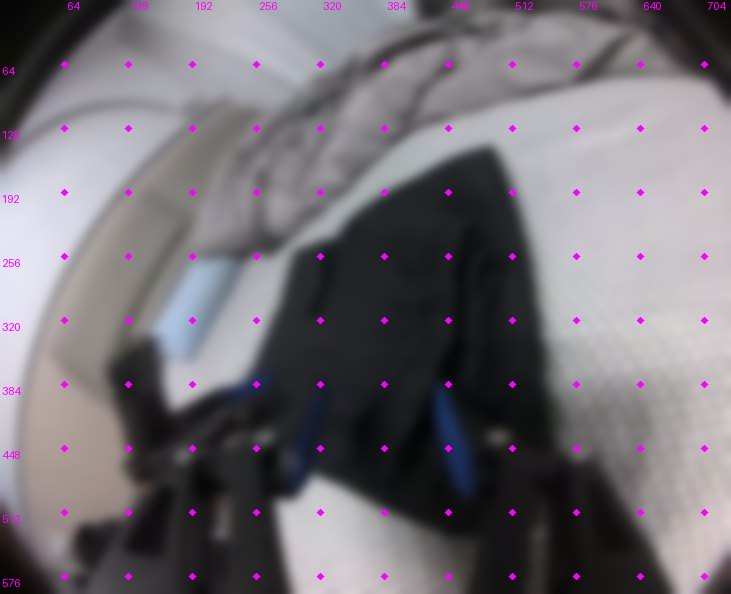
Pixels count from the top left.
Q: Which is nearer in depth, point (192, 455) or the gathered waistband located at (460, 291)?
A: point (192, 455)
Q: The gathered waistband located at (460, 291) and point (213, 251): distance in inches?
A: 37.6 inches
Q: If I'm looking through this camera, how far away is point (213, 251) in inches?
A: 33.8 inches
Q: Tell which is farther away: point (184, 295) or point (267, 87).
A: point (267, 87)
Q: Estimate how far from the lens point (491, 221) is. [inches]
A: 7.3 inches
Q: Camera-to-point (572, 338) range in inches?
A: 5.3 inches
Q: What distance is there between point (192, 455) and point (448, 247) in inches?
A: 6.7 inches
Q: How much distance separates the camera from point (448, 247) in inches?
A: 6.7 inches
